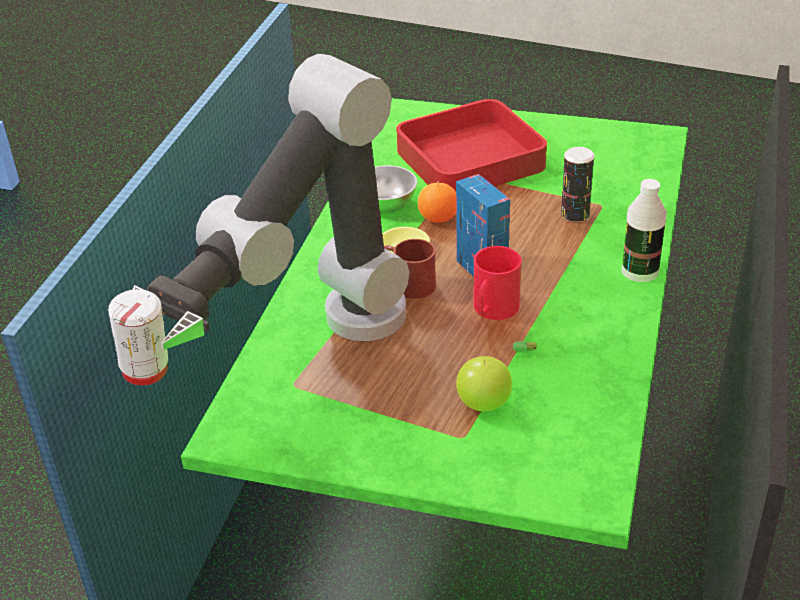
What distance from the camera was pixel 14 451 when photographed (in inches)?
105.76

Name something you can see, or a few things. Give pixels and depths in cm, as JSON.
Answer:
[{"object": "mug", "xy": [497, 282], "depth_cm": 183.1}, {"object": "bin", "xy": [471, 144], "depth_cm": 232.4}]

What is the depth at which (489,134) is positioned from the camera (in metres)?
2.35

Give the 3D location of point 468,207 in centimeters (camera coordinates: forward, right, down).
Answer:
(190.2, 11.5, -15.5)

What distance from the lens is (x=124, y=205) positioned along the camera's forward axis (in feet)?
6.05

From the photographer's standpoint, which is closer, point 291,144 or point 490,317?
point 291,144

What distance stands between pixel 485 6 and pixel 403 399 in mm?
2884

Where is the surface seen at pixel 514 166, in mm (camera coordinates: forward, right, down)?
(2195, 221, -258)

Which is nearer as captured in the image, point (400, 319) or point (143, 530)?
point (400, 319)

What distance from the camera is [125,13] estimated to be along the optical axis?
465.4cm

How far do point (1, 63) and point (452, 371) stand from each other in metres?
3.17

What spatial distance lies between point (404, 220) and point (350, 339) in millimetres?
358

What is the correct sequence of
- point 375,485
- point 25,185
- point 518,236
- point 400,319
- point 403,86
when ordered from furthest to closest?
point 403,86 > point 25,185 > point 518,236 > point 400,319 > point 375,485

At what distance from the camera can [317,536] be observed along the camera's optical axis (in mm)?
2450

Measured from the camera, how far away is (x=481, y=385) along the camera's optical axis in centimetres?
166.0

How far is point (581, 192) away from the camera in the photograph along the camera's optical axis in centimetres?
204.9

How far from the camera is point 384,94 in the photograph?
63.40 inches

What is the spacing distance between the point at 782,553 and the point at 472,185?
3.594ft
